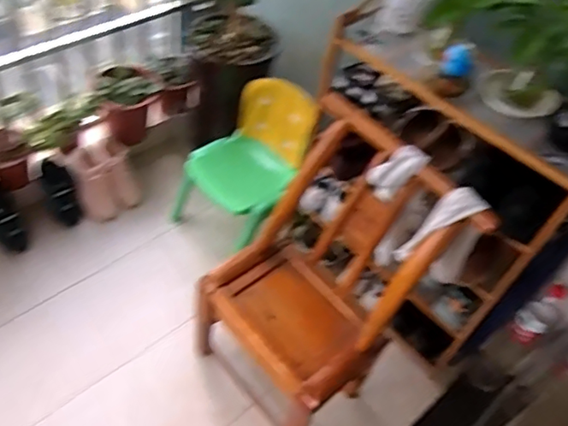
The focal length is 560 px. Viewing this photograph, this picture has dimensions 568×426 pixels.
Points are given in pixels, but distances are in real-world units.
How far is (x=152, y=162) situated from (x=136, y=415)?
2.862 ft

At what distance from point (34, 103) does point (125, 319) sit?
0.70 m

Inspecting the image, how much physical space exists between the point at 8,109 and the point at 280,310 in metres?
0.94

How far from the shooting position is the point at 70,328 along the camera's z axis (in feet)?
5.06

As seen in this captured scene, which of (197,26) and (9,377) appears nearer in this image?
(9,377)

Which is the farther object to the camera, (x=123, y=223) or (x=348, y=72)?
(x=123, y=223)

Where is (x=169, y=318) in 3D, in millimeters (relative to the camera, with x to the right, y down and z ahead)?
(-324, 295, 1579)

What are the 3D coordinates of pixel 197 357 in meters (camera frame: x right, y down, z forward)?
(-0.238, 0.389, 1.527)

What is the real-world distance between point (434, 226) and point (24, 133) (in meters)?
1.23

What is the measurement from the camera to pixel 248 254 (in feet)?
4.50

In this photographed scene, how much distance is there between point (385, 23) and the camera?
4.113 ft

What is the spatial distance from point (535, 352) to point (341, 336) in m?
0.49

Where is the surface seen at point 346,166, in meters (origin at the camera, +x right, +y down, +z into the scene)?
(0.160, -0.125, 1.477)

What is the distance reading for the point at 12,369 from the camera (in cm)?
146.8

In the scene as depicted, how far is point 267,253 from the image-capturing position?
1.39m

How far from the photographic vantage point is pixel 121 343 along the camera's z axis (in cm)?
153.5

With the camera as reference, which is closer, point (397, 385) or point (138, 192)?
point (397, 385)

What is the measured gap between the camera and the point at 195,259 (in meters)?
1.70

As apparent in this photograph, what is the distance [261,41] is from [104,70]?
511 mm

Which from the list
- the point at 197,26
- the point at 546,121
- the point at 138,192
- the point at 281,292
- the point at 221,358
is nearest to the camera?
the point at 546,121

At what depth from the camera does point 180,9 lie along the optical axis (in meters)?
1.80

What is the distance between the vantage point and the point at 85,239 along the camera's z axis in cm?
169.4

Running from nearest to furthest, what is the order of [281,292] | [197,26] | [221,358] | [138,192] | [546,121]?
[546,121], [281,292], [221,358], [197,26], [138,192]
